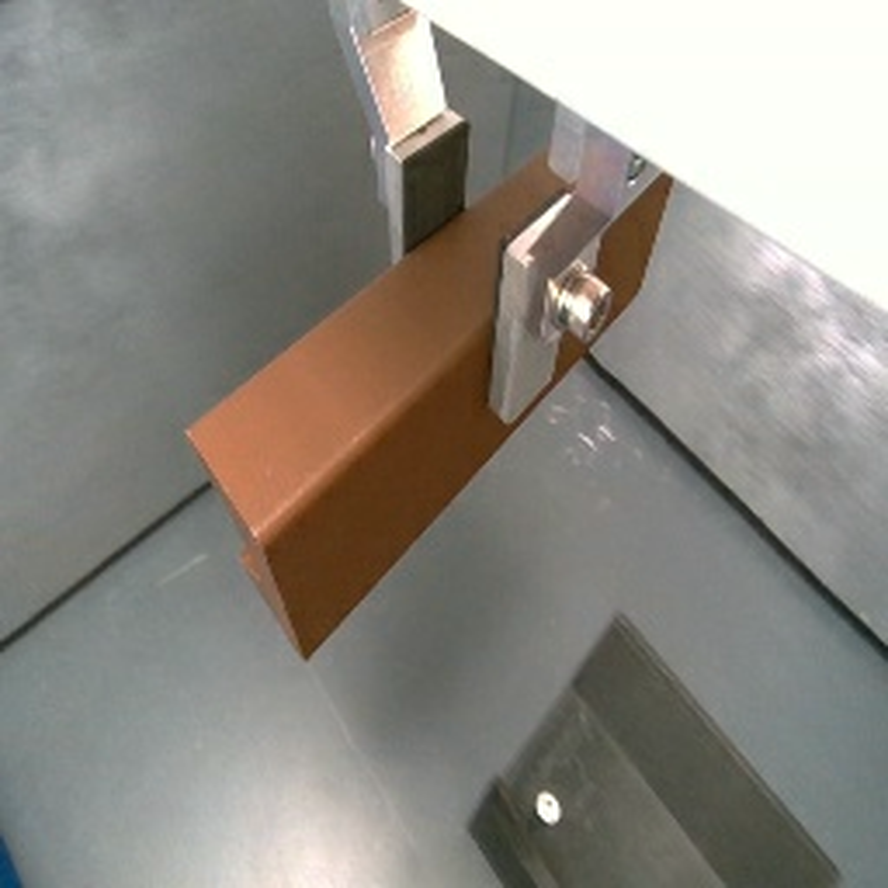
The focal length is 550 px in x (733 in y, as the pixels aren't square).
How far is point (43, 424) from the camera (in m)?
0.285
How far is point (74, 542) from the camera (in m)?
0.296
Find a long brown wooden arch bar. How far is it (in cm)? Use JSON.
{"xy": [338, 456], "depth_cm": 11.5}
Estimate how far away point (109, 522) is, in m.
0.304
